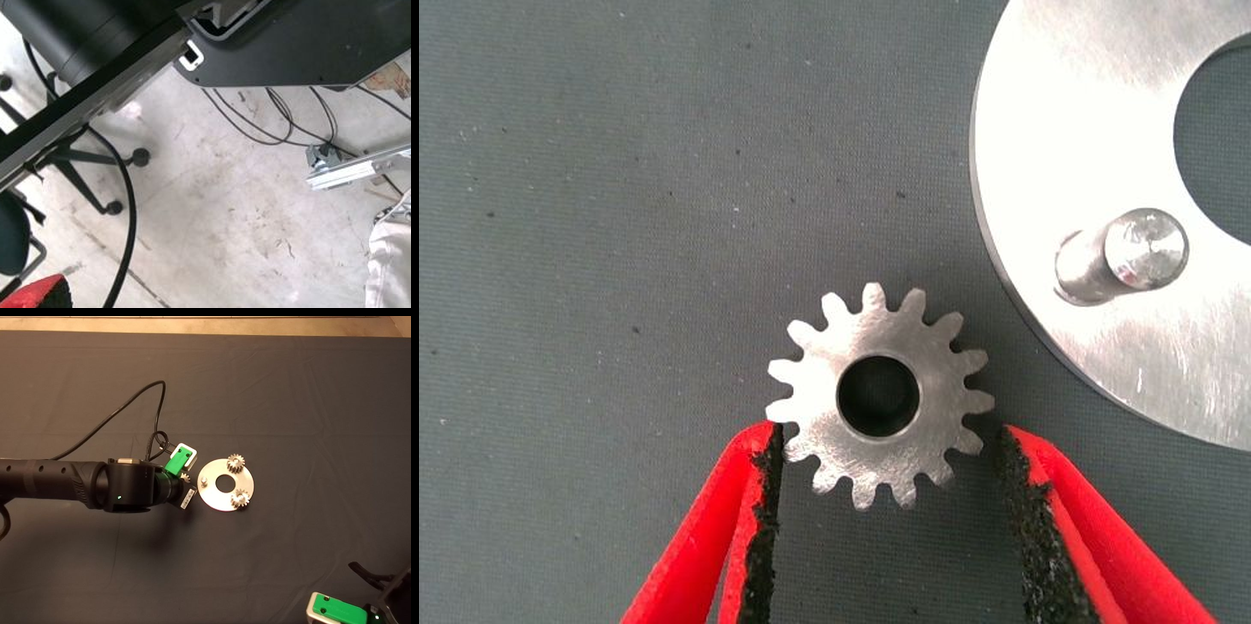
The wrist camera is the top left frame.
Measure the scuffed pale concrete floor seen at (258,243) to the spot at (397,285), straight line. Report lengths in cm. 86.0 centimetres.
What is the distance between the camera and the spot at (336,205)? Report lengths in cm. 148.4 centimetres.
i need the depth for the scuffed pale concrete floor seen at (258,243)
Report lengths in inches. 71.8 inches.
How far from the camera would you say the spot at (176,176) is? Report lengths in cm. 185.5 centimetres.
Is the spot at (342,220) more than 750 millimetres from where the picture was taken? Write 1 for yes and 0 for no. 1
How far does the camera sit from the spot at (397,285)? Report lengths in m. 0.996 metres.
